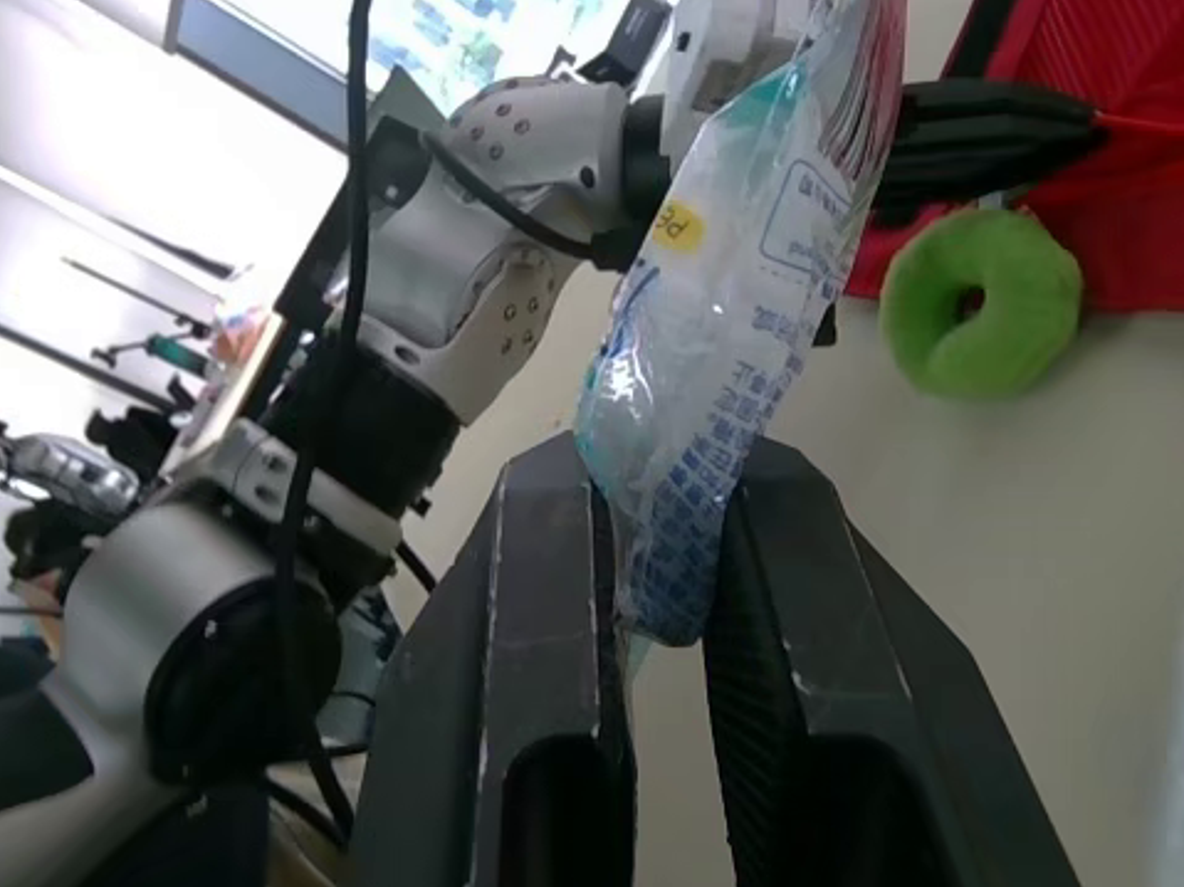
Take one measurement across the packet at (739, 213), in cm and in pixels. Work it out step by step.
True span ≈ 1.6 cm
Edge pixels: (672, 186), (854, 261)
Span in the image = √((854 − 672)² + (261 − 186)²) = 197 px
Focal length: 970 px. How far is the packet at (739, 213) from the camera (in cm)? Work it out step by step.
Depth = focal length × true span ÷ span in the image = 970 × 1.6 ÷ 197 = 7.9 cm
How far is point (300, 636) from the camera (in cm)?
30.1
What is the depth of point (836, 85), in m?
0.079
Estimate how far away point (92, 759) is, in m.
0.290
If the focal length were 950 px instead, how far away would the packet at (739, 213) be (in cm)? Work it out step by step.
Depth = focal length × true span ÷ span in the image = 950 × 1.6 ÷ 197 = 7.7 cm
